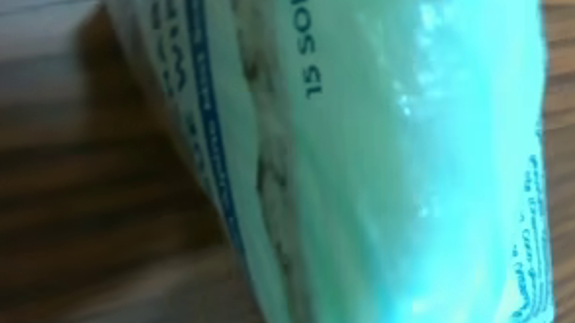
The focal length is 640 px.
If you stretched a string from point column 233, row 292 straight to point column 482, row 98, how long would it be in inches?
3.1 inches
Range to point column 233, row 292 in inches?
5.2 inches
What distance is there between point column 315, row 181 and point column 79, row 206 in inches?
2.6 inches
